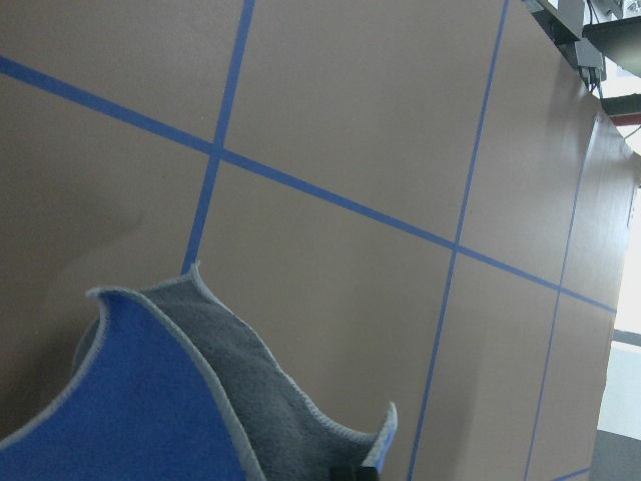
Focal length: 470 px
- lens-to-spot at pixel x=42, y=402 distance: 322 millimetres
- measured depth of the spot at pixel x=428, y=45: 577 millimetres
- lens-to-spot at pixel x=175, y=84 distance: 367 millimetres
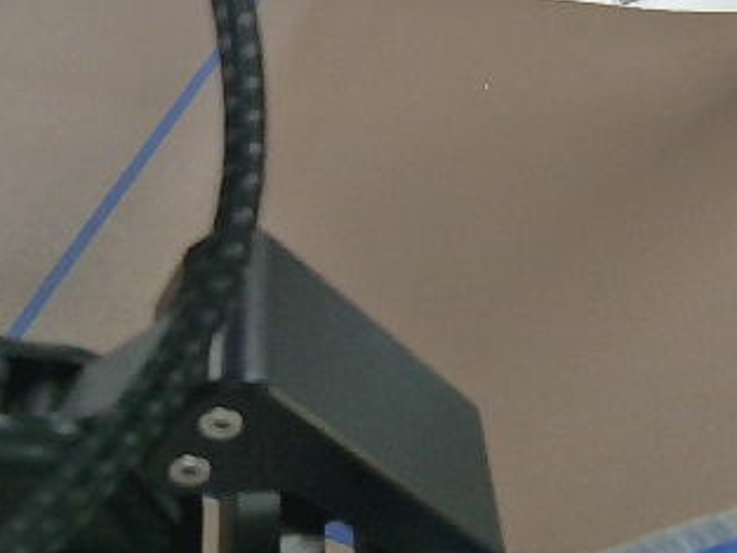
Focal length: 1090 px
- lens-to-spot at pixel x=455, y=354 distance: 558 millimetres
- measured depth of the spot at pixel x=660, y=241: 586 millimetres
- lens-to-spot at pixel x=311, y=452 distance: 141 millimetres
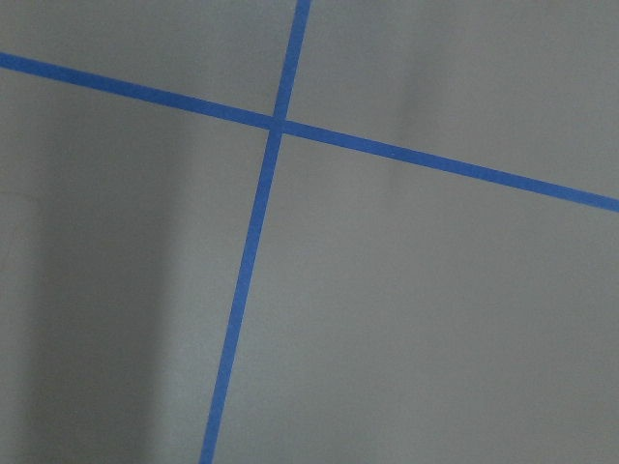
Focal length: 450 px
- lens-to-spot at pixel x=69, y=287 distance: 329 millimetres
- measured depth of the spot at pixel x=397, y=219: 354 millimetres
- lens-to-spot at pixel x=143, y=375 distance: 343 millimetres
